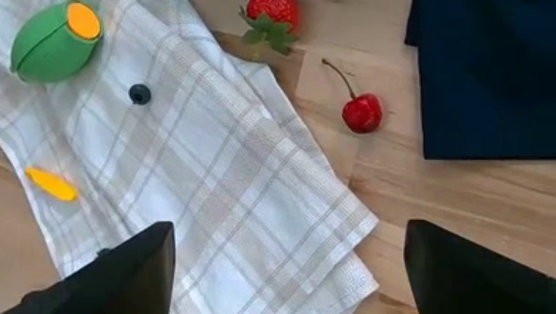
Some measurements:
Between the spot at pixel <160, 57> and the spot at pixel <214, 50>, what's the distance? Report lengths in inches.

1.5 in.

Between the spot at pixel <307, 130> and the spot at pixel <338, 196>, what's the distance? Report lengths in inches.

1.9 in.

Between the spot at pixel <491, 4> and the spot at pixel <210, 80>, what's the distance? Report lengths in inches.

6.5 in.

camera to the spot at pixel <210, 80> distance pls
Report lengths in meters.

0.302 m.

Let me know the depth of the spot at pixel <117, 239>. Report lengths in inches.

15.0 in.

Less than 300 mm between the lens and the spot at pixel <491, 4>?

Yes.

